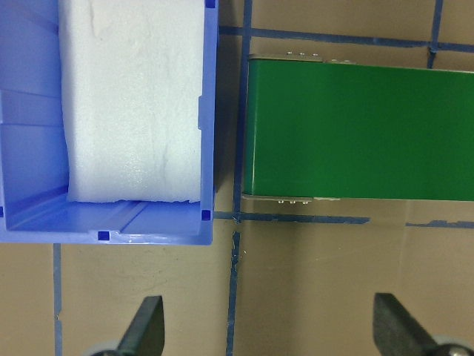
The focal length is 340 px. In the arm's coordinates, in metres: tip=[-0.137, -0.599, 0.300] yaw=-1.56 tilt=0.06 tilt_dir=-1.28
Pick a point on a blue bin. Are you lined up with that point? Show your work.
Blue bin: at (37, 214)
Going straight down, the gripper lands at: (237, 200)
Gap right in the image ≈ -0.215 m
Gap up in the image ≈ 0.005 m, after correcting for the viewing angle (in raw pixels, the point is below the landing spot)
Image right, in the arm's axes = (cos(yaw), sin(yaw)) = (cos(-1.56), sin(-1.56)) = (0.011, -1.000)
Image up, in the arm's axes = (-sin(yaw), cos(yaw)) = (1.000, 0.011)
Move = gap right * image right + gap up * image up = -0.215 * (0.011, -1.000) + 0.005 * (1.000, 0.011) = (0.003, 0.215) m
Target = tip + move = (-0.137, -0.599) + (0.003, 0.215) = (-0.134, -0.384) m
Distance to move = sqrt(0.003^2 + 0.215^2) = 0.215 m
Lined up (within 0.02 m)? 0.215 >= 0.02, so no
